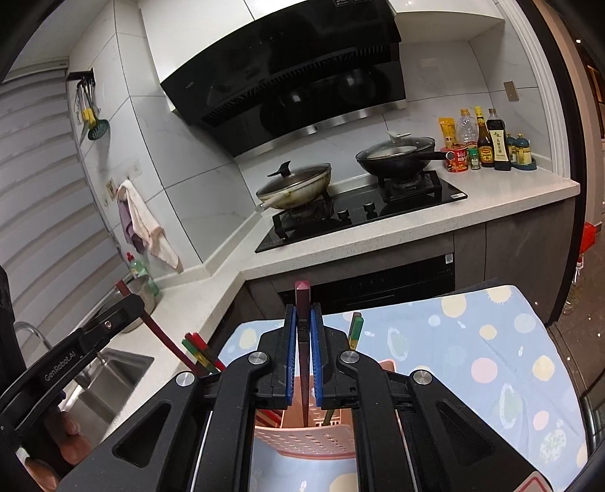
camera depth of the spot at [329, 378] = 7 centimeters.
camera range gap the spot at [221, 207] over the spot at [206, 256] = 15 centimeters.
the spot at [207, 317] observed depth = 56 centimeters.
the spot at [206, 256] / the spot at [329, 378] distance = 82 centimeters.
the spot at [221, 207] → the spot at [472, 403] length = 104 centimeters.
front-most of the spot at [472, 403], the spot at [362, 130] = The spot at [472, 403].
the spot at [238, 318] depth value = 69 centimeters.
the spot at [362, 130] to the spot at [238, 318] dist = 96 centimeters.
